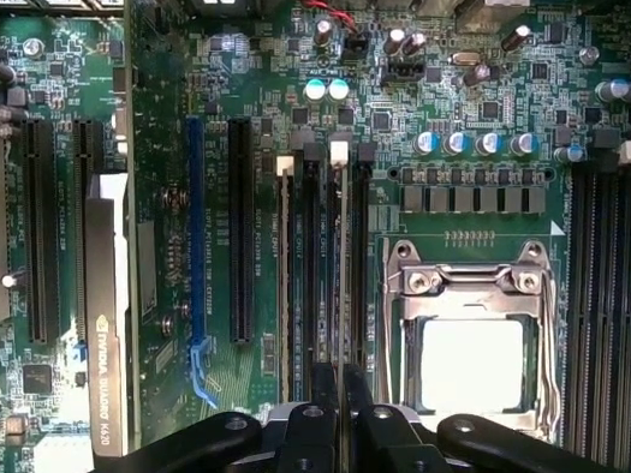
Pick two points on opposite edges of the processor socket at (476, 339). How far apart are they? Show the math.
Real size ≈ 6.5 cm
Edge pixels: (400, 339), (554, 341)
Size in pixels = sqrt((554 - 400)^2 + (341 - 339)^2) = 154 px
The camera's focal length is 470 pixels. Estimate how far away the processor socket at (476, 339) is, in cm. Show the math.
Distance from the camera = focal length * real size / size in pixels = 470 * 6.5 / 154 = 19.8 cm
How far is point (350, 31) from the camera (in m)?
0.19
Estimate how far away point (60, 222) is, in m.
0.19
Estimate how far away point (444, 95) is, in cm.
19.5
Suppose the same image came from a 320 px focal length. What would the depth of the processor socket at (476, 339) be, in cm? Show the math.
Distance from the camera = focal length * real size / size in pixels = 320 * 6.5 / 154 = 13.5 cm
